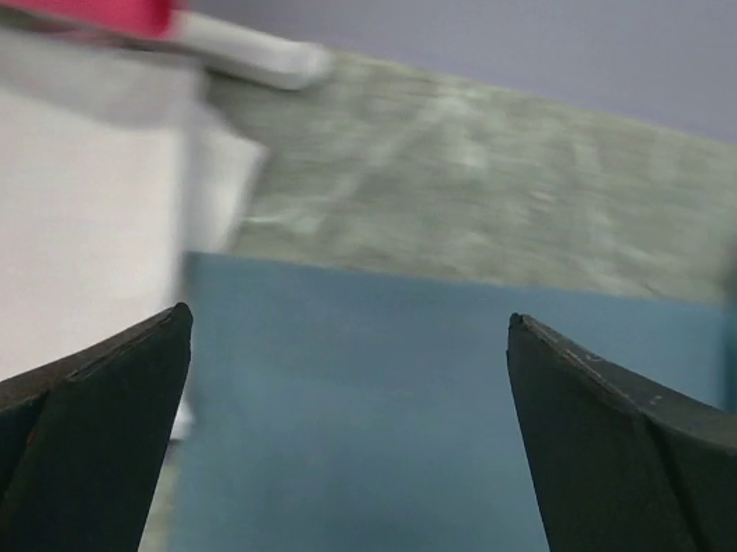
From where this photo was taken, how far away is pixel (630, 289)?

~420 millimeters

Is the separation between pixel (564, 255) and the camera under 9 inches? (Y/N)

N

